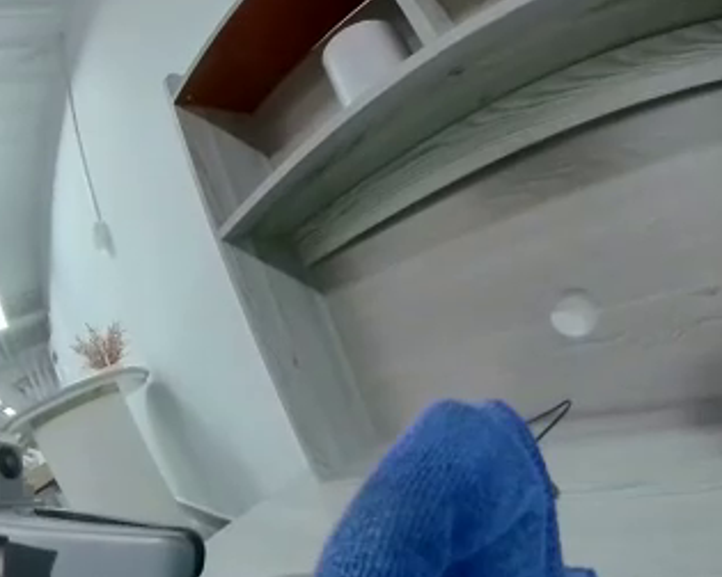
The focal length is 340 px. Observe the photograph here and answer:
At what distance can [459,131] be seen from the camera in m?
0.35

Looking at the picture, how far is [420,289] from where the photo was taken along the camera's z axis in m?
0.43

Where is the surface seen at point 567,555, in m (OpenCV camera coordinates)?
(0.127, 0.148, 0.143)

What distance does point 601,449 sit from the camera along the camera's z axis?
23.9cm

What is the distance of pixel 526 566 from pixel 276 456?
0.82 meters

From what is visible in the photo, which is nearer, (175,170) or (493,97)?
(493,97)

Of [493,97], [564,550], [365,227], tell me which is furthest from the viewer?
[365,227]

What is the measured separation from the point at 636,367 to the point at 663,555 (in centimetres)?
21.5

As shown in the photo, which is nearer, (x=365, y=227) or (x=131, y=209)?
(x=365, y=227)

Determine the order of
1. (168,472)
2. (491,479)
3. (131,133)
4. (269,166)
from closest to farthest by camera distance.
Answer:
(491,479), (269,166), (131,133), (168,472)

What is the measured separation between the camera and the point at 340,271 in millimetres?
494

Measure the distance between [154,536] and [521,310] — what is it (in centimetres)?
37.2

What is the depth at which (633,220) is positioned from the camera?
286 mm

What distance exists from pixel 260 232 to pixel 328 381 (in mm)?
218

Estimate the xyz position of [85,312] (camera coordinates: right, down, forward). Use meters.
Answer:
(-1.617, 0.036, 1.764)

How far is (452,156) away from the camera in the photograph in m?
0.36

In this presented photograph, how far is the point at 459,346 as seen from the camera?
0.40m

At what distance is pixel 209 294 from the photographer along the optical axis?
814 millimetres

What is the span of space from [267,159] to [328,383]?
0.35 metres

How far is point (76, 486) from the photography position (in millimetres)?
674

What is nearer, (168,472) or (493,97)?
(493,97)

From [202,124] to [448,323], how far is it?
42.5 centimetres

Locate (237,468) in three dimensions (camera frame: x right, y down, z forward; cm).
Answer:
(-39.5, 53.8, 92.9)
